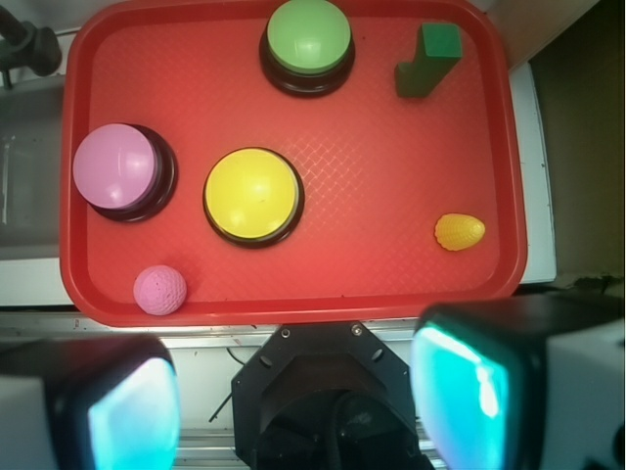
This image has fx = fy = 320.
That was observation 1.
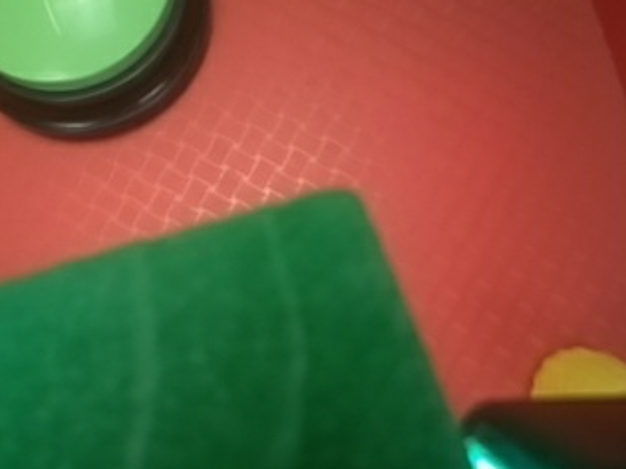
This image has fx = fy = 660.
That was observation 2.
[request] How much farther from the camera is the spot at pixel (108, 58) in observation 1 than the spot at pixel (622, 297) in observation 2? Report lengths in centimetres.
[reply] 6 cm
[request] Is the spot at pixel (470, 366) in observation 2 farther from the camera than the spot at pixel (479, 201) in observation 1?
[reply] nope
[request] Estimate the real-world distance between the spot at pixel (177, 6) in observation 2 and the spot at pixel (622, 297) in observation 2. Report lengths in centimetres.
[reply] about 18 cm
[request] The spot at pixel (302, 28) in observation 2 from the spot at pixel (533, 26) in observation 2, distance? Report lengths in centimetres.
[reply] about 8 cm
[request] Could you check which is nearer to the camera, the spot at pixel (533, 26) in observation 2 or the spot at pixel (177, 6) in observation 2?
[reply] the spot at pixel (177, 6) in observation 2
